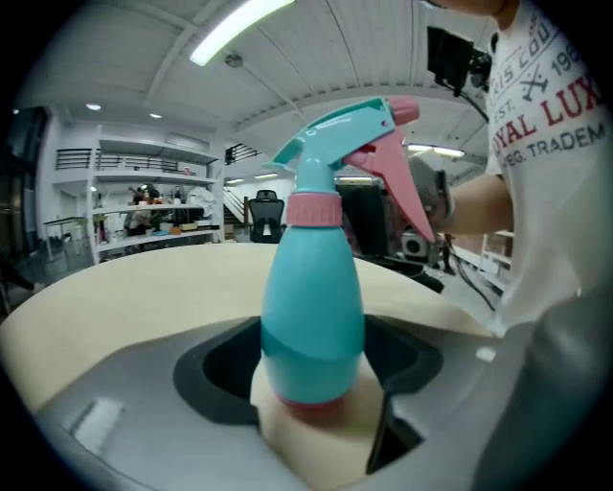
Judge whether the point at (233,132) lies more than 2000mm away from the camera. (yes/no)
yes
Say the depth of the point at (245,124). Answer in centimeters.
I'd estimate 231.6cm.
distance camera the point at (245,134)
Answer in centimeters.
It's roughly 276.4cm from the lens.
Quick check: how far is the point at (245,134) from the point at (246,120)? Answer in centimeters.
The distance is about 52.5cm.
